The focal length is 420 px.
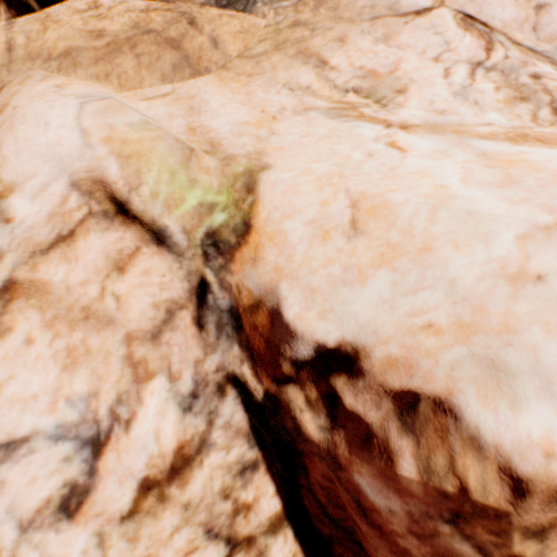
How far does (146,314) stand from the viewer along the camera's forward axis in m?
4.89

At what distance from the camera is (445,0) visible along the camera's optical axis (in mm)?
6524

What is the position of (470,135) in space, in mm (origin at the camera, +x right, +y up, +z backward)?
(2429, 1823, -5050)

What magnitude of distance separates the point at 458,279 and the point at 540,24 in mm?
5358

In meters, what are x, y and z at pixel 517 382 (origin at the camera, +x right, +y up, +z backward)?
(1.93, -0.81, -3.48)

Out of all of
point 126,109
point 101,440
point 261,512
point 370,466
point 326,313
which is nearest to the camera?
point 370,466

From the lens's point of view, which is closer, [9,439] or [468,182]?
[468,182]

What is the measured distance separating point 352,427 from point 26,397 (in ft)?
11.5

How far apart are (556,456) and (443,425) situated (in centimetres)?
81

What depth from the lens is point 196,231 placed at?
5168 millimetres

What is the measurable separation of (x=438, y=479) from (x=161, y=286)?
336cm

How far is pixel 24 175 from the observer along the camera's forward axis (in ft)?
16.0

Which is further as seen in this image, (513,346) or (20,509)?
(20,509)

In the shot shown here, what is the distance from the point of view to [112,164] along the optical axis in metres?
4.93

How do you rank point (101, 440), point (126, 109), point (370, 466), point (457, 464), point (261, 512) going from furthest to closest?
point (261, 512)
point (126, 109)
point (101, 440)
point (370, 466)
point (457, 464)

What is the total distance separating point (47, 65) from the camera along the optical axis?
727cm

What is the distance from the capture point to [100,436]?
484 centimetres

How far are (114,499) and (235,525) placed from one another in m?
1.46

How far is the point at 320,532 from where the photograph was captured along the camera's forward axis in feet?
17.6

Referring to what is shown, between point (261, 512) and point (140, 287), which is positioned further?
point (261, 512)

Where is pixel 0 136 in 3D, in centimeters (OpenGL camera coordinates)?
(-348, 179, -503)

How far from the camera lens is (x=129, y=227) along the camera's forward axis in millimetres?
4863

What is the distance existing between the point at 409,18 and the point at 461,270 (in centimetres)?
520
